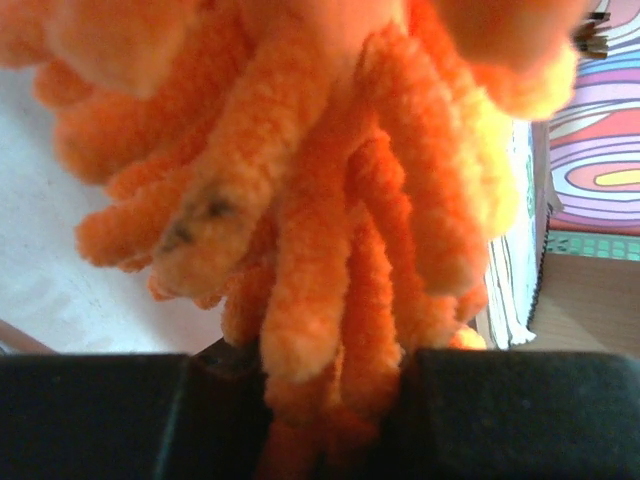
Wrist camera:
The image puts point (589, 68) at a depth of 0.552 meters.
The camera is separated from point (380, 299) by 0.068 meters.
Looking through the camera, point (140, 144) is about 0.063 meters away.
Taking depth into account, point (140, 144) and point (333, 229) are 0.034 meters apart.
